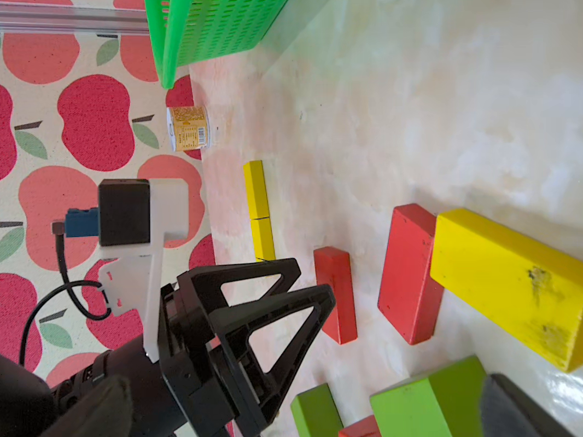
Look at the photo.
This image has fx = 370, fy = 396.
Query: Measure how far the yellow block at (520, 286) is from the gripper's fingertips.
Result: Approximately 86 millimetres.
